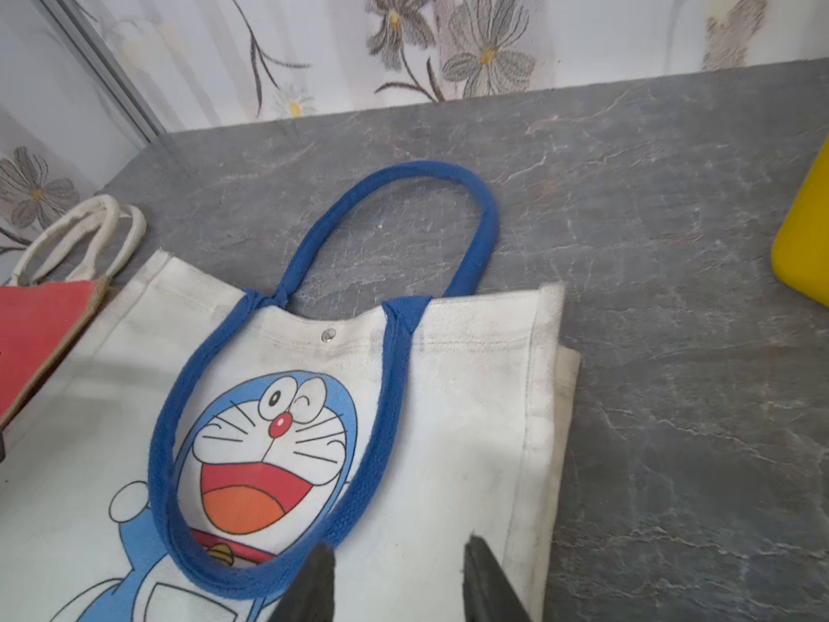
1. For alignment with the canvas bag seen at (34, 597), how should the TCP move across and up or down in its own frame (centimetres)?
Go 20.0cm to the left and 12.8cm down.
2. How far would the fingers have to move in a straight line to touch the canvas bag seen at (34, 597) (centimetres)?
Something like 24.8cm.
